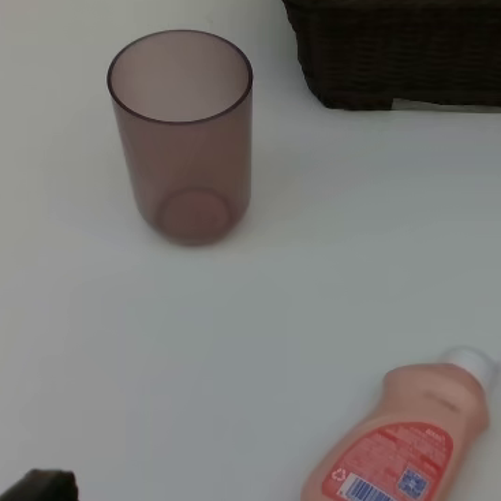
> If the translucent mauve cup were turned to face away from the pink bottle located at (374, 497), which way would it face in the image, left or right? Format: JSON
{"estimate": "left"}
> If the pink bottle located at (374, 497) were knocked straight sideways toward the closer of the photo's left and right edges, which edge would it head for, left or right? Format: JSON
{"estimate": "right"}
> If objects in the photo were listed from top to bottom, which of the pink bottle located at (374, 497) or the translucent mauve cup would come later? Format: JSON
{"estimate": "the pink bottle"}
